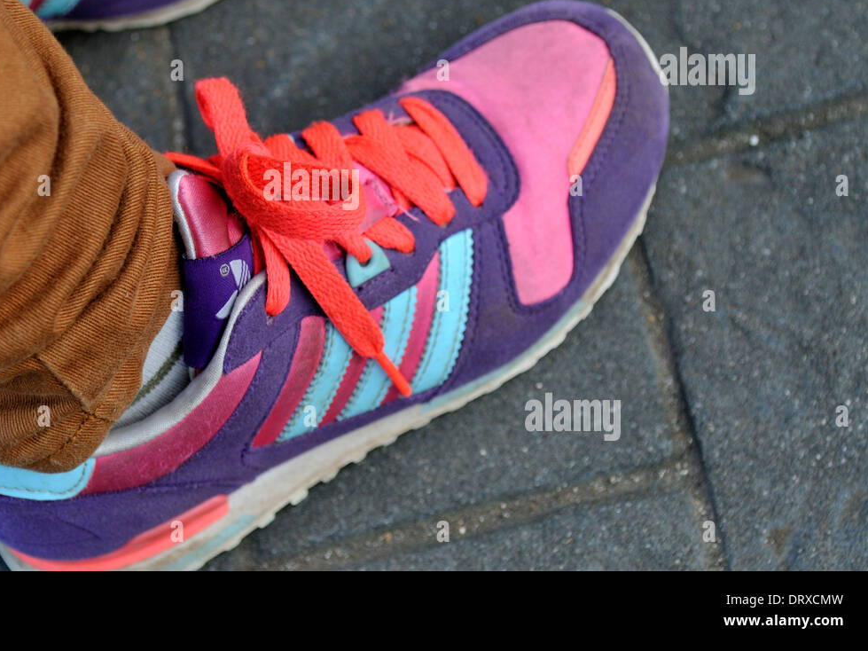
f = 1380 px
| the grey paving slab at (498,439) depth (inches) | 18.4 |
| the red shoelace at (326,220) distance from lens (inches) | 15.3 |
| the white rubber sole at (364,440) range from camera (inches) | 17.9 |
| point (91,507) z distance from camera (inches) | 16.2 |
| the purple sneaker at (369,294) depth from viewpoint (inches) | 16.2 |
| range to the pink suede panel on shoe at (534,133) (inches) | 17.8 |
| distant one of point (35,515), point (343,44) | point (343,44) |
